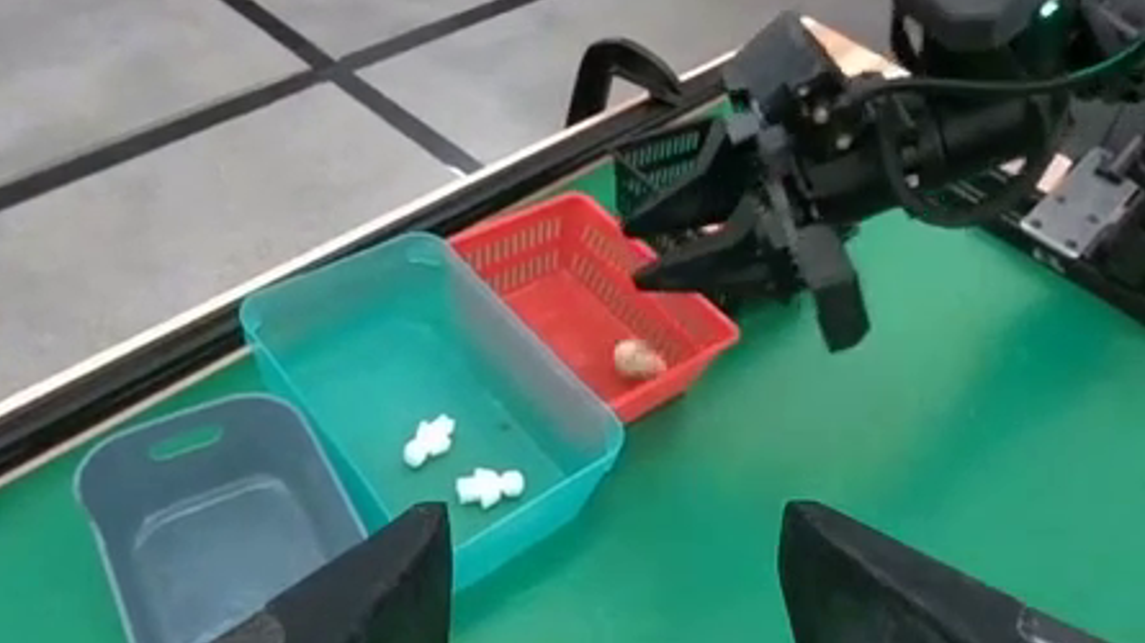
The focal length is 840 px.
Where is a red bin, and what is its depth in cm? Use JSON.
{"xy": [595, 289], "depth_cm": 55.6}
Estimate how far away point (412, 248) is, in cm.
49.9
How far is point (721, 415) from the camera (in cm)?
52.5
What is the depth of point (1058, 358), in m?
0.61
